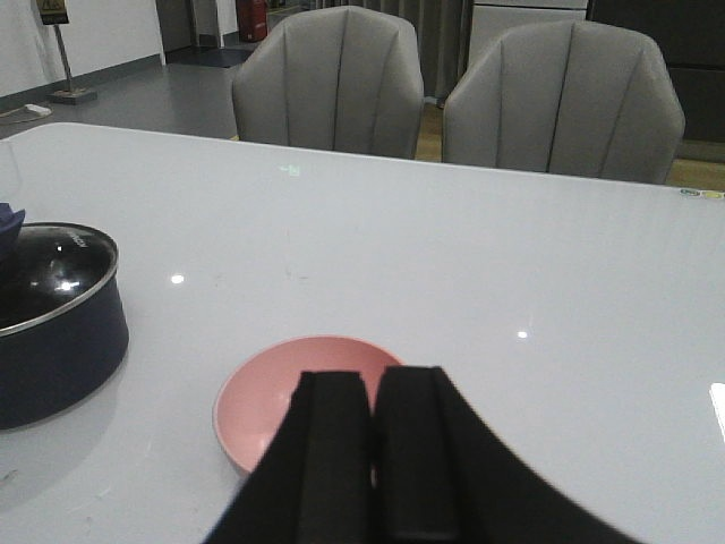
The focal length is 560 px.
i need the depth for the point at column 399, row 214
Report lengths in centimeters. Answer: Roughly 74.4 cm from the viewpoint.
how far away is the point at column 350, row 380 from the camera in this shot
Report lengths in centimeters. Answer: That's 10.6 cm.
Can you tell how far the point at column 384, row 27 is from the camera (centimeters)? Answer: Roughly 133.2 cm from the viewpoint.
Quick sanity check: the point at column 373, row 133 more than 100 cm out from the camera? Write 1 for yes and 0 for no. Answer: 1
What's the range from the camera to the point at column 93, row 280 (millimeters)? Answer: Approximately 473 mm.
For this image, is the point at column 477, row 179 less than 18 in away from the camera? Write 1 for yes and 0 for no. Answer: 0
